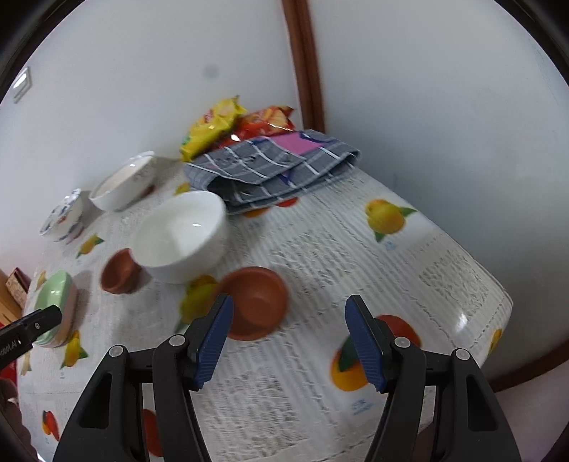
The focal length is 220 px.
Q: the small brown bowl at <257, 302> or the spot at <177, 220> nearer to camera
Options: the spot at <177, 220> | the small brown bowl at <257, 302>
A: the small brown bowl at <257, 302>
Q: Please estimate how far the small brown bowl at <257, 302> lies from the spot at <281, 88>.
Options: 61 cm | 32 cm
A: 61 cm
Q: At what distance from the camera does the spot at <146, 86> appear?
Options: 39 cm | 22 cm
A: 39 cm
Q: Which is the far one, the spot at <262, 299> or the spot at <380, 205>?
Options: the spot at <380, 205> | the spot at <262, 299>
A: the spot at <380, 205>
Q: I want to know how far the spot at <343, 339> is from the camera.
Options: 8 cm | 36 cm | 4 cm | 17 cm
A: 17 cm
